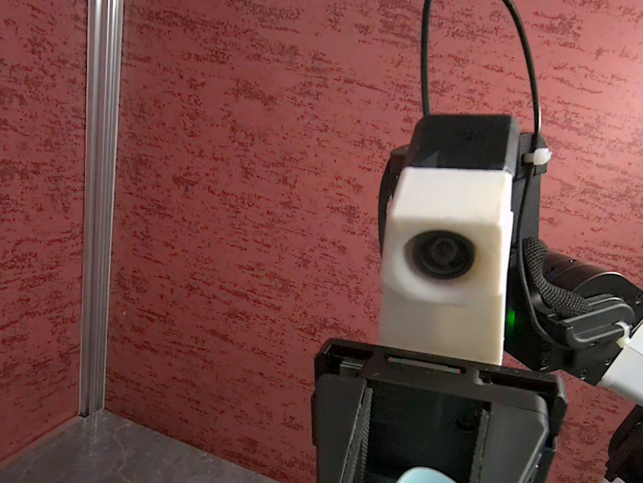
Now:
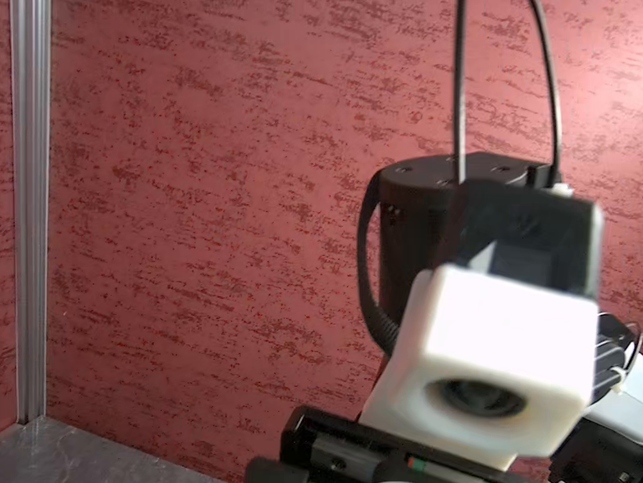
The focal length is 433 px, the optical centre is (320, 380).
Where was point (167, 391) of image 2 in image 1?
[216, 388]
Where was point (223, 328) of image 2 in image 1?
[270, 327]
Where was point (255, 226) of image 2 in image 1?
[304, 228]
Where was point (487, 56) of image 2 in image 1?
[538, 54]
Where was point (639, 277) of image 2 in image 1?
out of view
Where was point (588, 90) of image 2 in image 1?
out of view
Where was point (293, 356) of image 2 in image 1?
hidden
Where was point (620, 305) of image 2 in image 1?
out of view
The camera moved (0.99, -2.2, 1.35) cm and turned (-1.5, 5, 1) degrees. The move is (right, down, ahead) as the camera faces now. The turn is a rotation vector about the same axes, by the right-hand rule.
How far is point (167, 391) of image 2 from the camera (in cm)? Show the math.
Match in image 1: (216, 388)
Lens distortion: small
Corrected for the turn = (216, 388) rotated by (1.5, -5, -1) degrees = (175, 379)
Parallax in y = 379 − 391 = -12 px
Pixels from centre = 379 − 380 = -1 px
Depth = (focal length × move down − pixels from centre × move ahead) / parallax = (433 × (-2.2) − (-1) × 1.35) / (-12) = (-952.6 − (-1.35)) / (-12) = -951.25 / (-12) = 79.3 cm
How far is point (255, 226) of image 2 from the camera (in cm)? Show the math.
Match in image 1: (304, 228)
Lens distortion: small, but non-square pixels can throw off triangulation
Estimated depth ≈ 67.5 cm
